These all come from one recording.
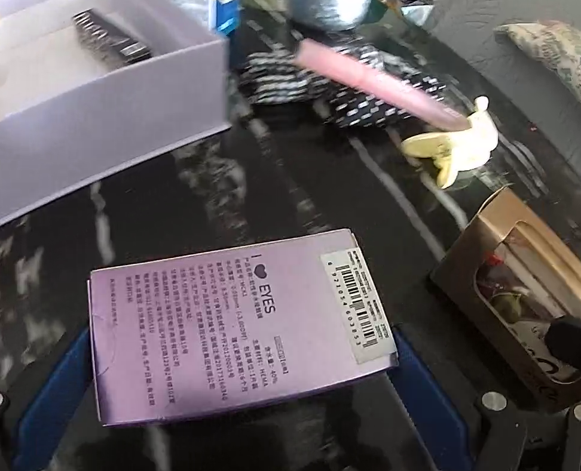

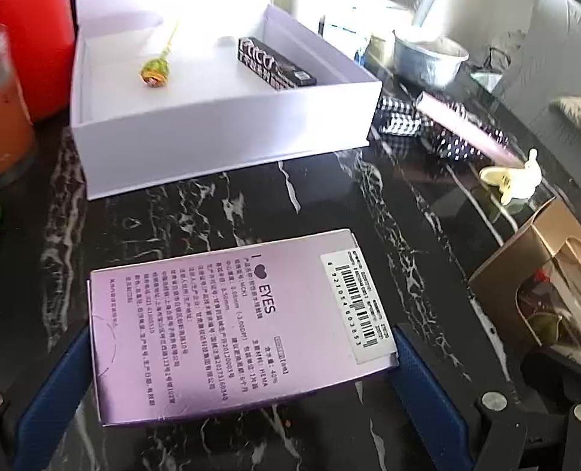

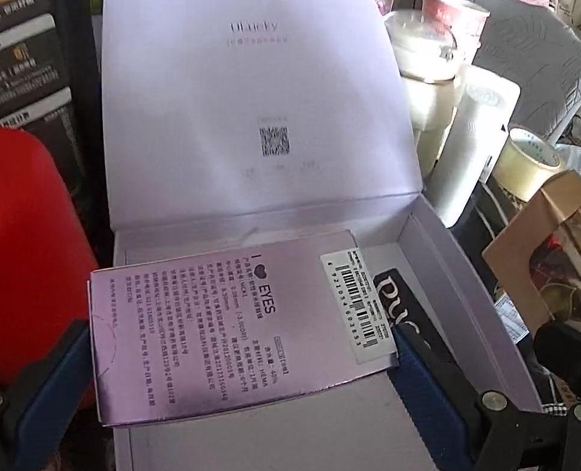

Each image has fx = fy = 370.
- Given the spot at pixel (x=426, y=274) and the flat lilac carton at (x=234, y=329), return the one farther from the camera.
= spot at pixel (x=426, y=274)
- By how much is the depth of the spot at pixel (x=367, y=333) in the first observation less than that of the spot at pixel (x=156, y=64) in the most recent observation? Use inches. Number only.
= 4.3
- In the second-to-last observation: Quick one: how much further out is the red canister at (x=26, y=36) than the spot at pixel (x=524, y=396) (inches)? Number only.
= 1.2
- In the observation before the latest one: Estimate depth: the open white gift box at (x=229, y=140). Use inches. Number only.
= 9.3
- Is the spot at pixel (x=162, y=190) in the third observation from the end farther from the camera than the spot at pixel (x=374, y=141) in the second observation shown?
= nope
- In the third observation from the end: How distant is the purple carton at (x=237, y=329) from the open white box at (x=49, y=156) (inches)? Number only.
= 4.8
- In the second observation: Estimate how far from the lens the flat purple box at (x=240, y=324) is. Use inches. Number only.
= 4.1
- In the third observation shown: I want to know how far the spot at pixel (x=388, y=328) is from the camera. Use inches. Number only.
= 4.3
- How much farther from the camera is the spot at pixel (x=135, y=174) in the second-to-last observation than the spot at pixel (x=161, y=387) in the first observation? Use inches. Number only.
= 5.2
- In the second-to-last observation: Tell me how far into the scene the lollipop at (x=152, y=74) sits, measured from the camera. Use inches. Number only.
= 11.7
